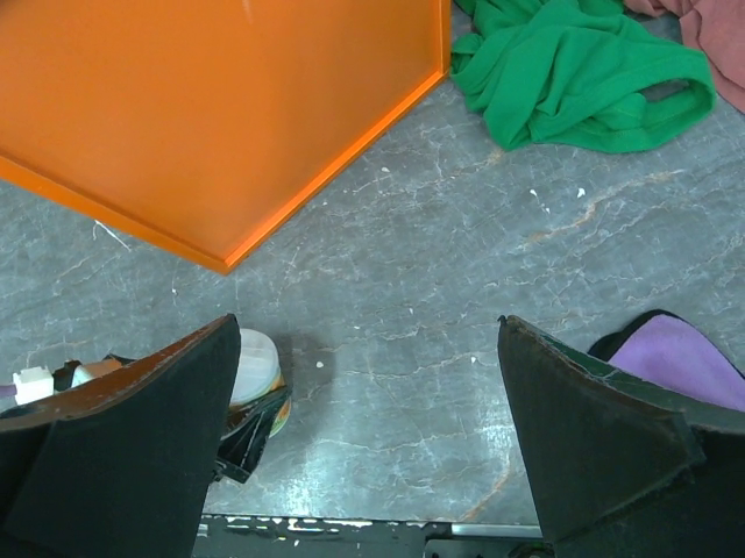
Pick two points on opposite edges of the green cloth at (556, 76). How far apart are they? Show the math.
Actual size ≈ 24.2 cm
Endpoints: (452, 76), (710, 76)
Size in the image = 710 - 452 = 258 px
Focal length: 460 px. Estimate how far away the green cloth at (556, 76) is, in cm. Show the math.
Distance from the camera = focal length * actual size / size in the image = 460 * 24.2 / 258 = 43.1 cm
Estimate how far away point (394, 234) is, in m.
0.491
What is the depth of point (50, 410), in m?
0.076
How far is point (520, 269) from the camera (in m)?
0.461
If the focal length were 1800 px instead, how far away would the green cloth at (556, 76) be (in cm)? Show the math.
Distance from the camera = focal length * actual size / size in the image = 1800 * 24.2 / 258 = 168.8 cm
